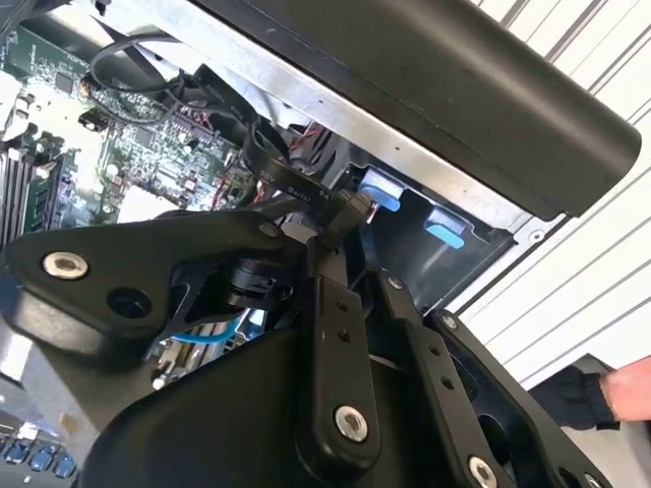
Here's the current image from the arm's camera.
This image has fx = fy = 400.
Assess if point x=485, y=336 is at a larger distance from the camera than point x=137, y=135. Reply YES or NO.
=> YES
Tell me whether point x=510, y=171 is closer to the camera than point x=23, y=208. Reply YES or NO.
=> YES
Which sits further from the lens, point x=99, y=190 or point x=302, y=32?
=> Point x=99, y=190
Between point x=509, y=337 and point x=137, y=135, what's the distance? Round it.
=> About 38 centimeters
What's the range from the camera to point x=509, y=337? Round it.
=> About 40 centimeters
